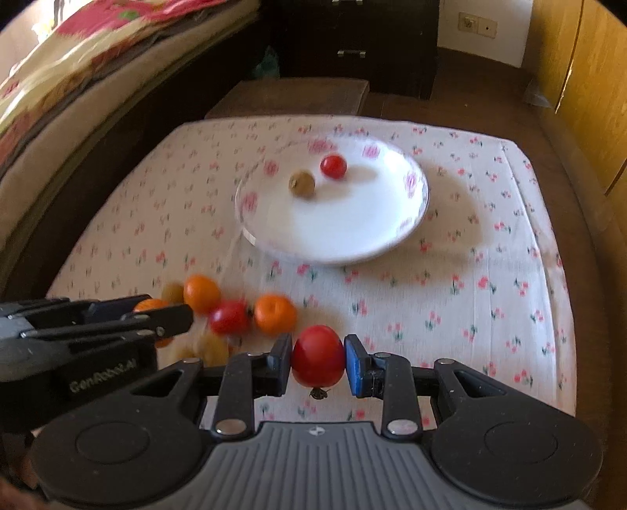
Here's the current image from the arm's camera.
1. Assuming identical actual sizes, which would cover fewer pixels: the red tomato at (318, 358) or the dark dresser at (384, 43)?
The dark dresser.
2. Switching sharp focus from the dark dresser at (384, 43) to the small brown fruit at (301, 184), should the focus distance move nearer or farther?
Nearer.
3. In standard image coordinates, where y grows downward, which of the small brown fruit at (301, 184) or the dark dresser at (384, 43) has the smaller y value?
The dark dresser.
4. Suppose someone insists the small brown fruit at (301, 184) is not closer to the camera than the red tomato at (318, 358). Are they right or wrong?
Right.
